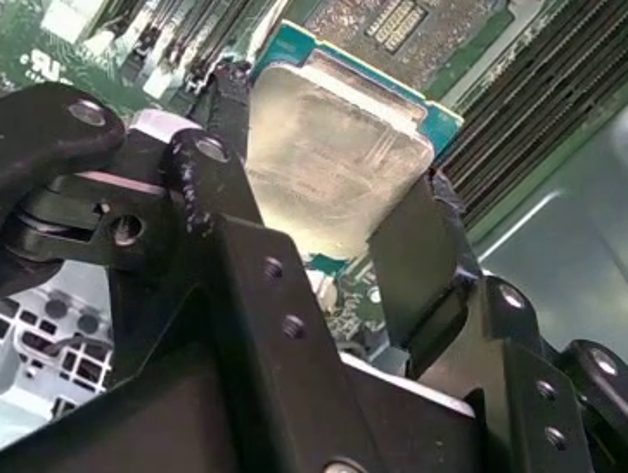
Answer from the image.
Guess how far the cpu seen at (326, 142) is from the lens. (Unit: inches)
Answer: approximately 5.7 in
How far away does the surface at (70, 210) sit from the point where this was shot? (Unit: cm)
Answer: approximately 9.9 cm
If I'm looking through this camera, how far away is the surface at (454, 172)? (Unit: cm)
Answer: approximately 27.2 cm
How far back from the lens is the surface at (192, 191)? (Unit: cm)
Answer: approximately 9.8 cm
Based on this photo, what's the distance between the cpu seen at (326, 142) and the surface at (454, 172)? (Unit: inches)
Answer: approximately 5.4 in
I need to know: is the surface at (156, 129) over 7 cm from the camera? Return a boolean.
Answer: true
